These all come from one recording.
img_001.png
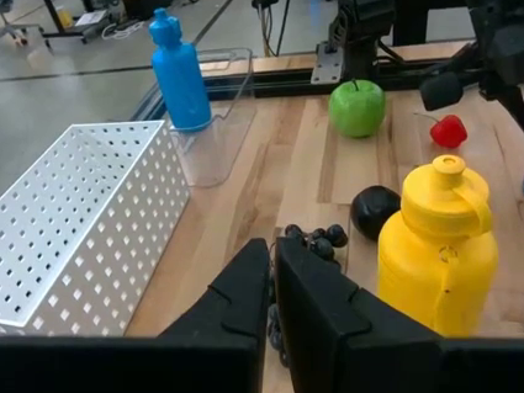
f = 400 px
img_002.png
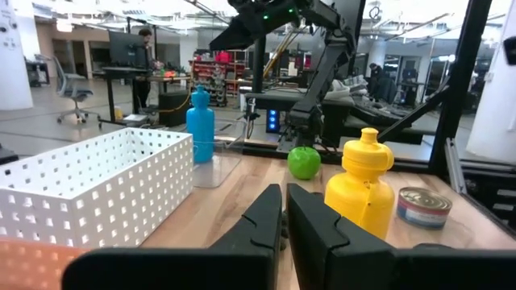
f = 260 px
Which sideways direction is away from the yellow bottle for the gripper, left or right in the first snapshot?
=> Left.
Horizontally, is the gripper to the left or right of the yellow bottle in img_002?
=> Left.
